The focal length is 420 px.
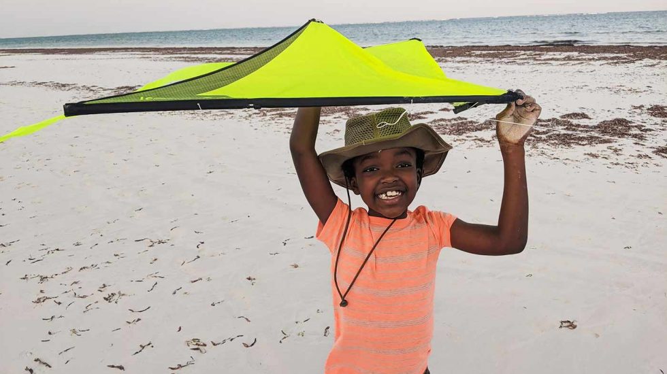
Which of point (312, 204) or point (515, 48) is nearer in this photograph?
point (312, 204)

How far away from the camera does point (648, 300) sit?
9.78 feet

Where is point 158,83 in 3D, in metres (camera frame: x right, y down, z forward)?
(-0.91, -0.54, 2.22)

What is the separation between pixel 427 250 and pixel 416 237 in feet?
0.21

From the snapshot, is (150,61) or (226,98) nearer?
(226,98)

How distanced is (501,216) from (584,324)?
179 centimetres

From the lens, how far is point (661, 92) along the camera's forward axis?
10.1 meters

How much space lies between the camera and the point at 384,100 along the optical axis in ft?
5.06

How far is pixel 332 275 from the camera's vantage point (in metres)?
1.56

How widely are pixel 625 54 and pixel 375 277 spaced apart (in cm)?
2199

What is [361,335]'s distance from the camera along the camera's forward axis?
4.96 ft

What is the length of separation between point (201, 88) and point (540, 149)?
602cm

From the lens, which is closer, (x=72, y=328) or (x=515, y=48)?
(x=72, y=328)

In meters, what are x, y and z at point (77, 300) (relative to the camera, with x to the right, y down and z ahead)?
(-1.93, 0.86, 3.20)

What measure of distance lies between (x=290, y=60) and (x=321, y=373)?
179 centimetres

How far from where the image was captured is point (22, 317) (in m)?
3.03

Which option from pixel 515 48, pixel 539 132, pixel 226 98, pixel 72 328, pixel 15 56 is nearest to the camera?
pixel 226 98

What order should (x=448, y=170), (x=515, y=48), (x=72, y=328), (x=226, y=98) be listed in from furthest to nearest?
(x=515, y=48), (x=448, y=170), (x=72, y=328), (x=226, y=98)

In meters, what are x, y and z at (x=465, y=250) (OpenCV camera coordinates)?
(0.50, 0.24, 1.61)

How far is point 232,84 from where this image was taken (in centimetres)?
170

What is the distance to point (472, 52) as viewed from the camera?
2531 centimetres

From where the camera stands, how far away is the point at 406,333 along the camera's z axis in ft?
4.94

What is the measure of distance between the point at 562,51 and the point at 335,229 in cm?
2478
